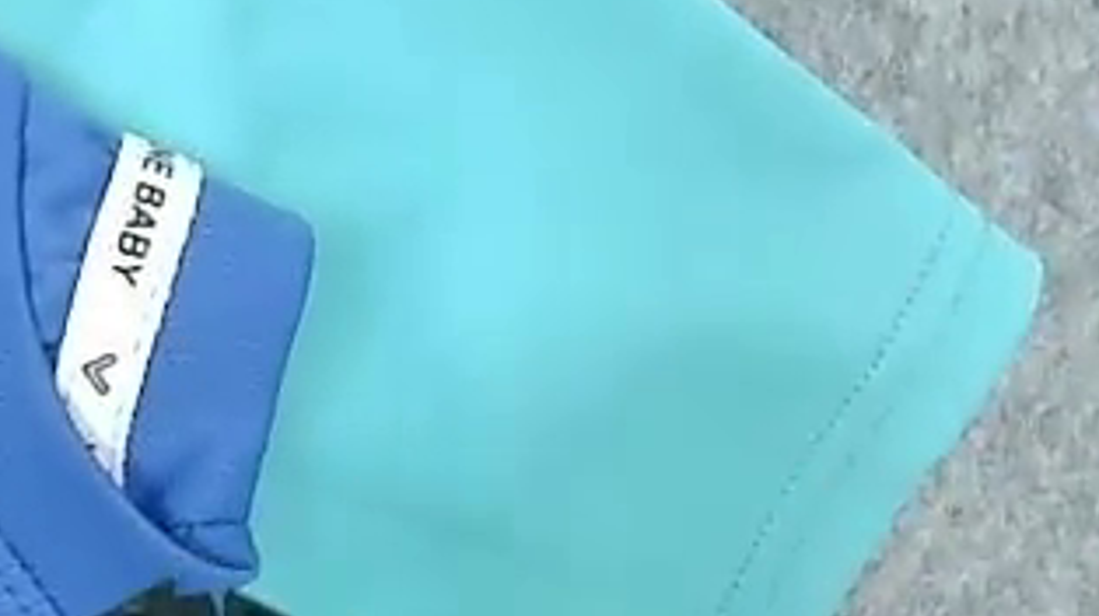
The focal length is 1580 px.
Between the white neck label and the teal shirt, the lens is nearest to the white neck label.
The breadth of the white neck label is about 11 mm.
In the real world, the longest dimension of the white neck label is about 37 mm.
